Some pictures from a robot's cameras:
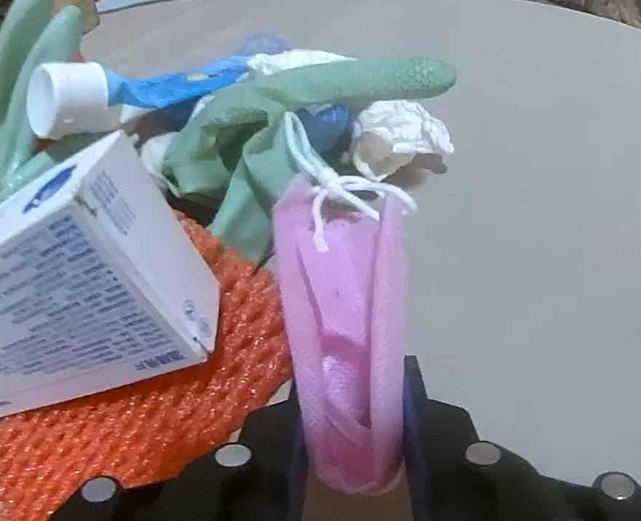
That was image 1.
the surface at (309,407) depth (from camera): 0.10 m.
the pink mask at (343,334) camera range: 0.11 m.
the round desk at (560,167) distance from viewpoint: 0.19 m.
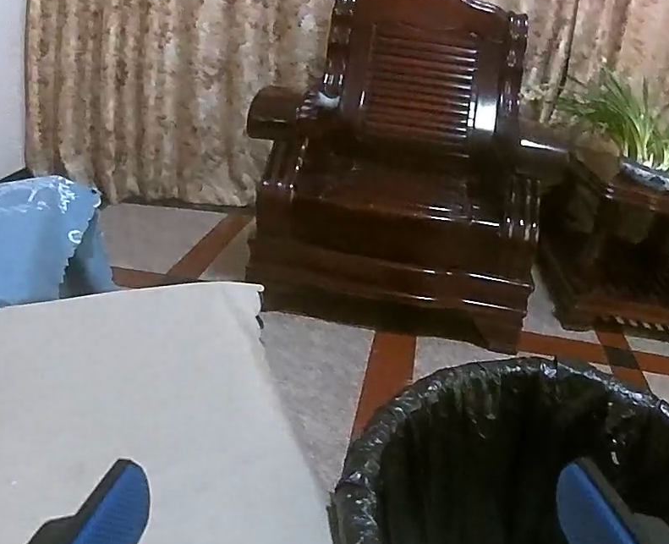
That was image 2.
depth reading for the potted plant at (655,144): 1.43 m.
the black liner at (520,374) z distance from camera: 0.44 m.
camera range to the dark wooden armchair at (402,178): 1.64 m.
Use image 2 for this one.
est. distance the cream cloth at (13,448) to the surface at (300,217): 1.10 m.
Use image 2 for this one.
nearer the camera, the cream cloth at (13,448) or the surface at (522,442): The cream cloth at (13,448).
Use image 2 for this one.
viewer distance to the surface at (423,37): 1.75 m.
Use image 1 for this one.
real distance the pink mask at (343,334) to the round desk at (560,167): 0.15 m.
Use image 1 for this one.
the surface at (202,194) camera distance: 0.17 m.
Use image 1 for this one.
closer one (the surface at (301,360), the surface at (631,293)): The surface at (301,360).
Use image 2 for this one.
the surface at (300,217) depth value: 1.40 m.
